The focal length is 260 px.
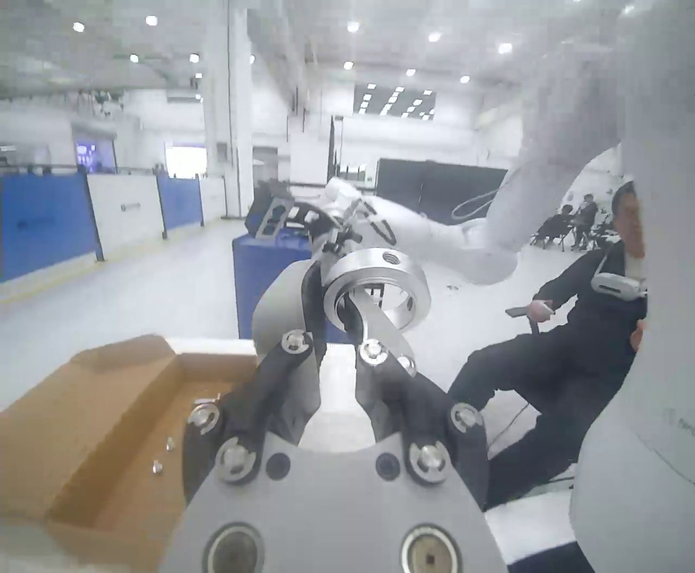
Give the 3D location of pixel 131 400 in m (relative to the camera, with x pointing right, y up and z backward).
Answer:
(-0.325, -0.181, -0.393)

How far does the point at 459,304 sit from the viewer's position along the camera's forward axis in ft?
9.379

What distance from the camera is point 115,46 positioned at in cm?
406.4

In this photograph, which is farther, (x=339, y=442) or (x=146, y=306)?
(x=146, y=306)

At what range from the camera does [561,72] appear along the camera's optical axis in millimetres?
276

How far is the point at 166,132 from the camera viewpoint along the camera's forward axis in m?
5.316

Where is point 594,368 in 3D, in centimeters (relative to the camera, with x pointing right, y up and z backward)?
(81.0, -25.7, -76.5)

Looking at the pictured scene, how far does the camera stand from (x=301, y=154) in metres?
6.366

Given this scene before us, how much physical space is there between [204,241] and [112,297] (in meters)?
2.072

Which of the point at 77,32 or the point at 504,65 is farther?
the point at 504,65

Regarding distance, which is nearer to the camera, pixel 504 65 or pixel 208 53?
pixel 208 53

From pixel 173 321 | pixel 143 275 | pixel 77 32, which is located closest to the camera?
pixel 173 321

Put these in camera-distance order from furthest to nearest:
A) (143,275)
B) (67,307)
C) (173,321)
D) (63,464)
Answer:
(143,275), (67,307), (173,321), (63,464)

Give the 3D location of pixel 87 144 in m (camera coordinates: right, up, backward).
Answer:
(-4.810, 2.741, -4.633)

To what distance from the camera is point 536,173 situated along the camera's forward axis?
36.0 centimetres

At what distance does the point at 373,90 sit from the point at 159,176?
5.098 meters

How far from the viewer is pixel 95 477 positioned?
303 millimetres

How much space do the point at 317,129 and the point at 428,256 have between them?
22.820 feet

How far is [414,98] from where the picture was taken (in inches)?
234.07

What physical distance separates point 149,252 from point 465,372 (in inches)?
160.08

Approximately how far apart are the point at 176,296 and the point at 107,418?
2277 mm

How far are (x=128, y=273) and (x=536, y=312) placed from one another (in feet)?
11.888

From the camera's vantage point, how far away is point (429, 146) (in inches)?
239.16
